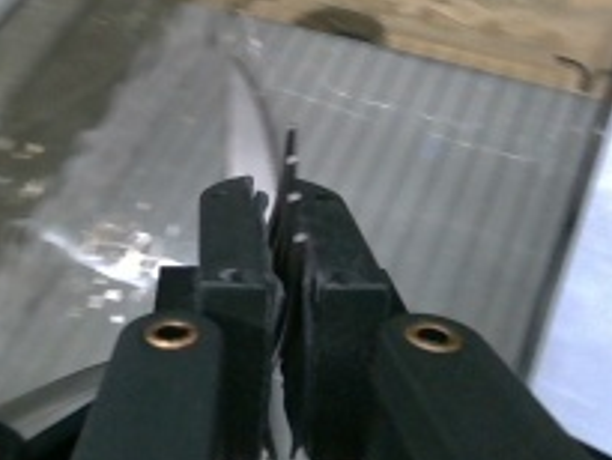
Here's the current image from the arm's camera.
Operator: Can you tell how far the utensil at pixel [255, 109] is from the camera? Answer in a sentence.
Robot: From the lens, the utensil at pixel [255, 109] is about 262 mm away.
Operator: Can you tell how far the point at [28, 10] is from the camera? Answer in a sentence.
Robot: From the lens, the point at [28, 10] is about 199 mm away.
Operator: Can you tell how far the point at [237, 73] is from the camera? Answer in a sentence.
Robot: From the lens, the point at [237, 73] is about 273 mm away.
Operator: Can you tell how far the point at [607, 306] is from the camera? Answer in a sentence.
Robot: From the lens, the point at [607, 306] is about 219 mm away.
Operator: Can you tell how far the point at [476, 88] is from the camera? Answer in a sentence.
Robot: From the lens, the point at [476, 88] is about 264 mm away.
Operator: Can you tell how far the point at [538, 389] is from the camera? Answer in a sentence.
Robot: From the lens, the point at [538, 389] is about 208 mm away.
